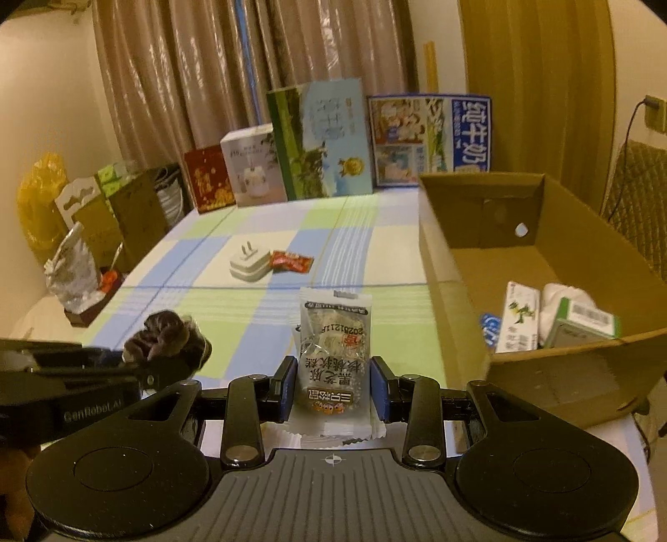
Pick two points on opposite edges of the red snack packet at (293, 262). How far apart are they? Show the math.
Physical size ~ 6.7 cm
Edges: (270, 259), (311, 265)
Apparent size = sqrt((311 - 270)**2 + (265 - 259)**2) = 41 px
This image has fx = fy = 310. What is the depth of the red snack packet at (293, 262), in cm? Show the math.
Depth = focal length * physical size / apparent size = 310 * 6.7 / 41 = 50.7 cm
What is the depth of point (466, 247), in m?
0.468
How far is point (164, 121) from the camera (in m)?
1.428
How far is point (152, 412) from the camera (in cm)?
6.9
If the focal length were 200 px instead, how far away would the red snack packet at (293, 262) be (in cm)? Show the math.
Depth = focal length * physical size / apparent size = 200 * 6.7 / 41 = 32.7 cm
